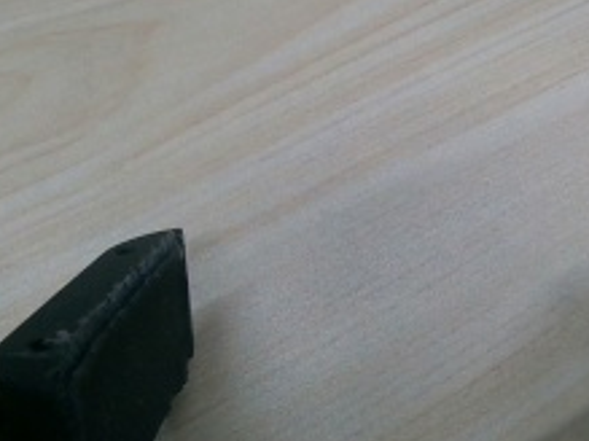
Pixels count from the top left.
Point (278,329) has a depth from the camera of 11.2 cm.
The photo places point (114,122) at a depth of 13.8 cm.
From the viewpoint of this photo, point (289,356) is 10.9 cm away.
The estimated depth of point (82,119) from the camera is 14.0 cm.
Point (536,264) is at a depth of 11.1 cm.
